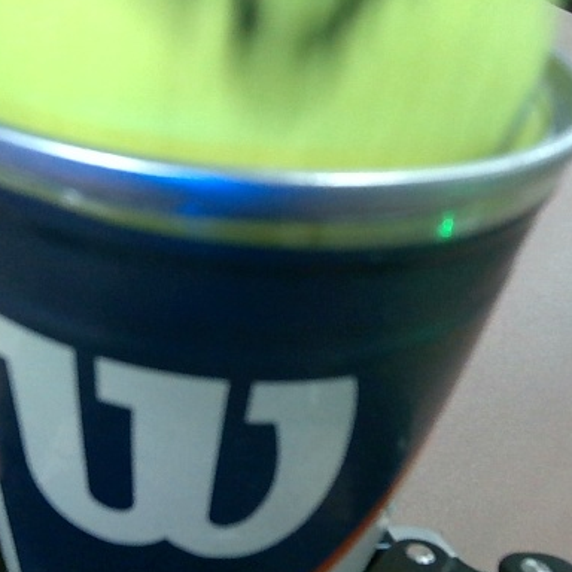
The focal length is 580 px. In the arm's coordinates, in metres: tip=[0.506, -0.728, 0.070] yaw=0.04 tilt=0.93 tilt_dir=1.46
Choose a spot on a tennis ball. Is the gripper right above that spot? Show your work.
Tennis ball: pixel (231, 43)
Where the gripper would land: (184, 503)
Error right in the image ≈ -0.010 m (measured in the arm's xy plane; from this camera angle, the point appears right of the landing spot)
Error up in the image ≈ 0.015 m
Image right, in the arm's axes = (cos(yaw), sin(yaw)) = (cos(0.04), sin(0.04)) = (0.999, 0.040)
Image up, in the arm's axes = (-sin(yaw), cos(yaw)) = (-0.040, 0.999)
Move = error right * image right + error up * image up = -0.010 * (0.999, 0.040) + 0.015 * (-0.040, 0.999) = (-0.011, 0.015) m
Goal = tip + move = (0.506, -0.728) + (-0.011, 0.015) = (0.495, -0.713) m
Length of the move = sqrt((-0.011)^2 + 0.015^2) = 0.019 m
Lined up (within 0.02 m)? 0.019 < 0.02, so yes
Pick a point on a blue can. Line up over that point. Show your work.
Blue can: pixel (207, 359)
Where the gripper would land: (184, 503)
Error right in the image ≈ -0.010 m (measured in the arm's xy plane; from this camera angle, the point appears right of the landing spot)
Error up in the image ≈ -0.031 m (measured in the arm's xy plane; from this camera angle, the point appears above the landing spot)
Image right, in the arm's axes = (cos(yaw), sin(yaw)) = (cos(0.04), sin(0.04)) = (0.999, 0.040)
Image up, in the arm's axes = (-sin(yaw), cos(yaw)) = (-0.040, 0.999)
Move = error right * image right + error up * image up = -0.010 * (0.999, 0.040) + (-0.031) * (-0.040, 0.999) = (-0.009, -0.031) m
Goal = tip + move = (0.506, -0.728) + (-0.009, -0.031) = (0.497, -0.759) m
Length of the move = sqrt((-0.009)^2 + (-0.031)^2) = 0.032 m
Lined up already (within 0.02 m)? 0.032 >= 0.02, so no
